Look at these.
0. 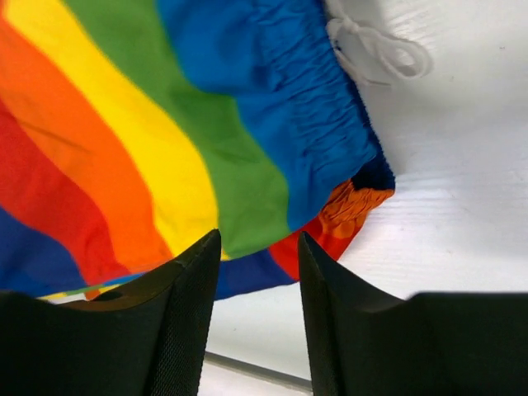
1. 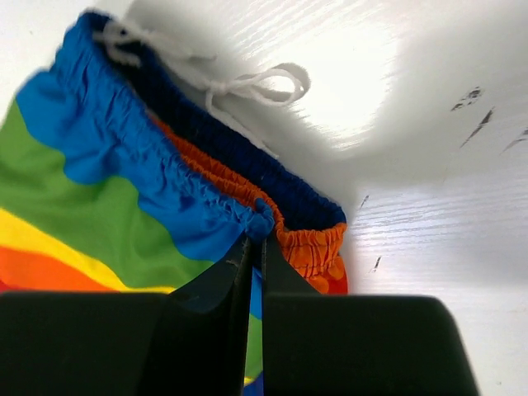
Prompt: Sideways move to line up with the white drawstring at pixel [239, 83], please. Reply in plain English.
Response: 0.4 in left, approximately.

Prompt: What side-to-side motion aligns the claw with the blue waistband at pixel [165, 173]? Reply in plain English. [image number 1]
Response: Just about 1.7 in left.

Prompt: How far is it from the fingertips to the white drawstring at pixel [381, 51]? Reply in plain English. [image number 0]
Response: Distance is 4.4 in.

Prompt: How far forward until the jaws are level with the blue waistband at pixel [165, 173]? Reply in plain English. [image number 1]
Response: About 0.8 in along the axis.

